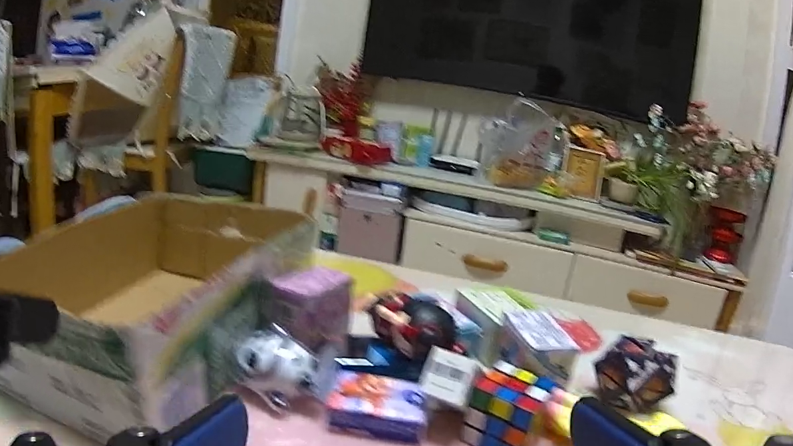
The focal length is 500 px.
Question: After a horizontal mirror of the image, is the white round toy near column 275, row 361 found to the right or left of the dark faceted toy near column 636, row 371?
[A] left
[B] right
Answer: [B] right

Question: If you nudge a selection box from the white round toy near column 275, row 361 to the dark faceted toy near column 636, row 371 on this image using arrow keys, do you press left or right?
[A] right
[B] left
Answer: [A] right

